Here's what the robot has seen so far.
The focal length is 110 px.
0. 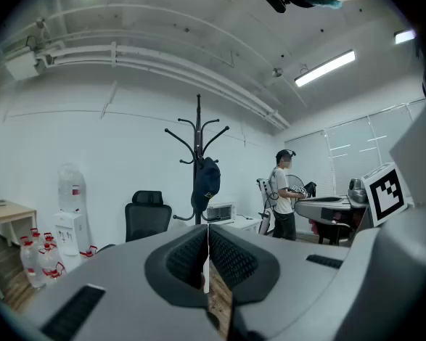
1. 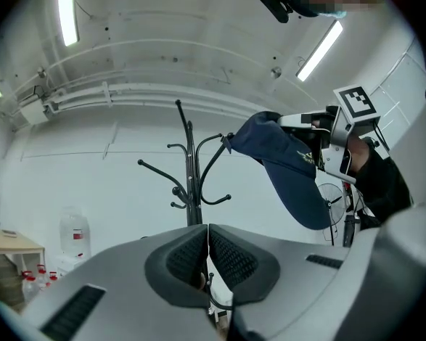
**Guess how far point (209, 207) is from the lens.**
approximately 1.31 m

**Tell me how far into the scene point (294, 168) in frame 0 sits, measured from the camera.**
approximately 2.73 m

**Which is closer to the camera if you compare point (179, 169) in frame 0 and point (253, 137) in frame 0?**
point (179, 169) in frame 0

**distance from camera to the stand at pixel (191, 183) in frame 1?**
approximately 0.38 m

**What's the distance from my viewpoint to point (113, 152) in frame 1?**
approximately 1.19 m

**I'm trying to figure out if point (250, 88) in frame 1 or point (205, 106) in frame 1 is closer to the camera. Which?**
point (205, 106) in frame 1

